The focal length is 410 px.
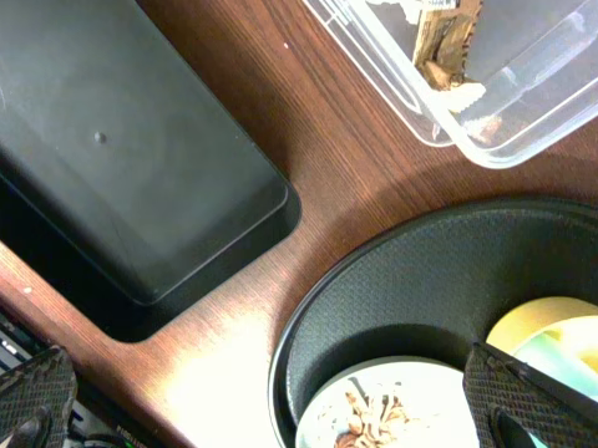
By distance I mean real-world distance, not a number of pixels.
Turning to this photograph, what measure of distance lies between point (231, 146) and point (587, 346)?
31.2cm

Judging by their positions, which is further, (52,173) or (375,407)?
(375,407)

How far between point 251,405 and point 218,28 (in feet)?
1.07

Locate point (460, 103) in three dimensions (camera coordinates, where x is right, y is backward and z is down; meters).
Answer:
(0.096, -0.249, -0.072)

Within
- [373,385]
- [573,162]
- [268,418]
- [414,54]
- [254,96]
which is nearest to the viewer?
[414,54]

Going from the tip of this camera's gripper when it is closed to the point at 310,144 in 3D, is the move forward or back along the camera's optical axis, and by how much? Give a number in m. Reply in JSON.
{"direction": "forward", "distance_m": 0.199}

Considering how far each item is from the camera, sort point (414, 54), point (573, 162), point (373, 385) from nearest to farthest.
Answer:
point (414, 54), point (573, 162), point (373, 385)

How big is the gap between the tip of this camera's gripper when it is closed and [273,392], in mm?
294

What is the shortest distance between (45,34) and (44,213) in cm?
13.3

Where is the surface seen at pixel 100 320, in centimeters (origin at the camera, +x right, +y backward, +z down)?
(-15.5, -30.4, 7.5)

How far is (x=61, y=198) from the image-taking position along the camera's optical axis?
12.02 inches

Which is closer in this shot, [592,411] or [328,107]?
[592,411]

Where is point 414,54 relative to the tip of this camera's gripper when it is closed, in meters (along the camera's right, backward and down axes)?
(0.078, -0.158, -0.139)

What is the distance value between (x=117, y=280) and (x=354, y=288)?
0.20m

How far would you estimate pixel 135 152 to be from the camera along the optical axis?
0.29 metres

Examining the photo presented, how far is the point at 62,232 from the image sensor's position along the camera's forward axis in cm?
31.5

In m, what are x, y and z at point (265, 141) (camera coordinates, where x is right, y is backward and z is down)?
(-0.024, -0.293, -0.060)

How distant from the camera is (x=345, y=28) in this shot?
0.869ft

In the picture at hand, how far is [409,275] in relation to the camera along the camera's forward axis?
1.084 ft

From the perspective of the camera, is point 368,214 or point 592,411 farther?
point 368,214

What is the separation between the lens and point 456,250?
1.059ft

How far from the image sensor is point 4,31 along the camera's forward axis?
0.859 feet

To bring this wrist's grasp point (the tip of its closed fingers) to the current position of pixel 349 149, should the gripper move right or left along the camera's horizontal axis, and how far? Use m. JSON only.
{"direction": "right", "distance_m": 0.043}

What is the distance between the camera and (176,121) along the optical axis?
0.938ft

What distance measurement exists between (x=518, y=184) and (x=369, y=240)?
0.381 ft

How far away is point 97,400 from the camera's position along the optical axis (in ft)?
1.19

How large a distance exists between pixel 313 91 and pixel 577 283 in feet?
0.85
